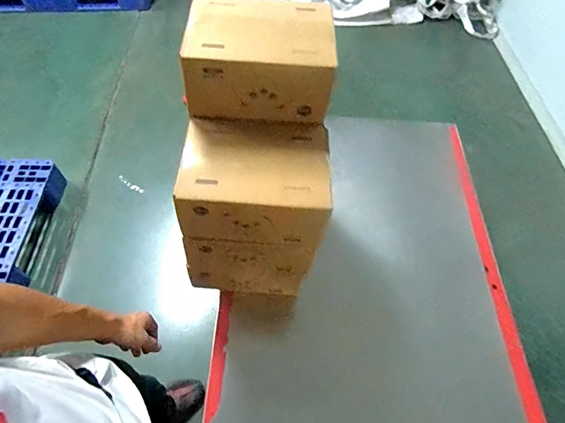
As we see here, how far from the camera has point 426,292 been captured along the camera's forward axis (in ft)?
2.910

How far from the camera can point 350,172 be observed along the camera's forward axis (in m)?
1.014

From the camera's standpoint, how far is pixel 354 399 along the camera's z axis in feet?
2.840

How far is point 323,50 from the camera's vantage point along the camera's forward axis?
527mm

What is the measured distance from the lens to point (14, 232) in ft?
4.555

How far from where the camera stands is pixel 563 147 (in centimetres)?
214.2

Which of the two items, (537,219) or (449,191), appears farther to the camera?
(537,219)

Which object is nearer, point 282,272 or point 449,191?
point 282,272

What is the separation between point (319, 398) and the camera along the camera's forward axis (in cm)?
89.8

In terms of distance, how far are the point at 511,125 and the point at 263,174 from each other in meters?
2.179

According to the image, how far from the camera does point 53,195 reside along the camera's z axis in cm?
158.8

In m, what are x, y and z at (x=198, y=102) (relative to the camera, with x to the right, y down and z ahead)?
(-0.129, -0.166, 0.563)

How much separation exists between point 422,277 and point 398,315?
0.334 feet

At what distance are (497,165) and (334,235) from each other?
5.307ft

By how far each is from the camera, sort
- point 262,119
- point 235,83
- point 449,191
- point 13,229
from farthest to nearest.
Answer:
point 13,229, point 449,191, point 262,119, point 235,83

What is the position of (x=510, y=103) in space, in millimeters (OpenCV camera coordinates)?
(1303, -625, 2241)

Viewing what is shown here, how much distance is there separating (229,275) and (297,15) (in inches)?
18.40

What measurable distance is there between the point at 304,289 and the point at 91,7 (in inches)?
87.94

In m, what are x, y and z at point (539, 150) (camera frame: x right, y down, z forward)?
(1.349, -0.326, 2.088)

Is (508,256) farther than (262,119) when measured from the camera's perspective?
Yes

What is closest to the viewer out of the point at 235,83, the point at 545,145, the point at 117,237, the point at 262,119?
the point at 235,83

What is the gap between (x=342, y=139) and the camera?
3.418ft

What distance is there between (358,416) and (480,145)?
1.915 metres
